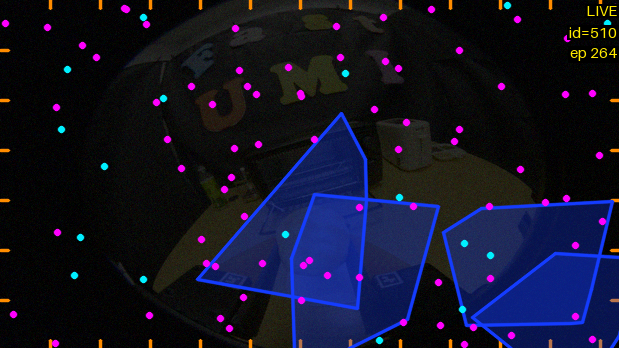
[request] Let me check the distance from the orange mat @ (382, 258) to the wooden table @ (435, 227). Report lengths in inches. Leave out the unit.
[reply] 9.0
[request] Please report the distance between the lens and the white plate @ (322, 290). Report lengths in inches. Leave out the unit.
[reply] 6.8
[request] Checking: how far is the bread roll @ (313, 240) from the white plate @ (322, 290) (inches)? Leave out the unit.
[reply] 5.6
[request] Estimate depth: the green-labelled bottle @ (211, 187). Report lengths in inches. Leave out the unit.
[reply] 19.5
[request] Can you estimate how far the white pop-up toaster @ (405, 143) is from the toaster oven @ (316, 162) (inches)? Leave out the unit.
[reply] 13.0
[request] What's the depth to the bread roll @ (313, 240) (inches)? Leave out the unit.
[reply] 4.3
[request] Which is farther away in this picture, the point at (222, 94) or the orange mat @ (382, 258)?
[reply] point at (222, 94)
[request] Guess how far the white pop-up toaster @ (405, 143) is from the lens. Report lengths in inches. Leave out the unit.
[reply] 15.2
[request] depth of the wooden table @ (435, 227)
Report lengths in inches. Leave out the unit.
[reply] 8.6
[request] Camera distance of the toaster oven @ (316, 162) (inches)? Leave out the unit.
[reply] 23.5
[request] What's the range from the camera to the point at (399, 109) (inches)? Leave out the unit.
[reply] 27.4
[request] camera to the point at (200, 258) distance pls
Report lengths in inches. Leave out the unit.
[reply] 10.9
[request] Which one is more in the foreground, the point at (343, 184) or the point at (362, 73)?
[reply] point at (343, 184)
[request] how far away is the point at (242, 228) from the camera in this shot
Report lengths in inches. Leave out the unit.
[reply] 15.1
